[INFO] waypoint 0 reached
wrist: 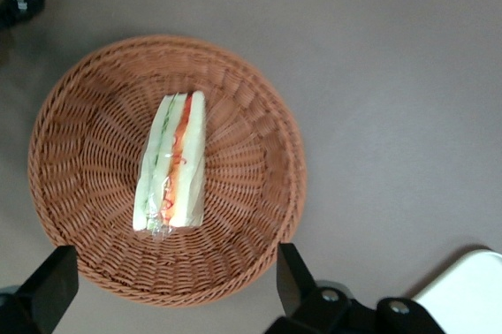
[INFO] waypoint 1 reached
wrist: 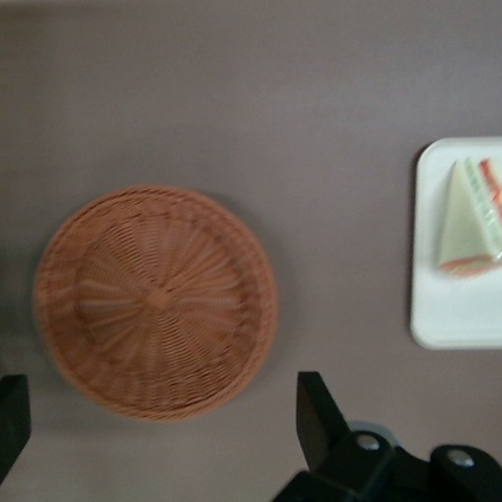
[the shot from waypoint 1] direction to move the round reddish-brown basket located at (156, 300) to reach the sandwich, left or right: right
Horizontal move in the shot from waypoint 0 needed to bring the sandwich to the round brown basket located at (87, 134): left.
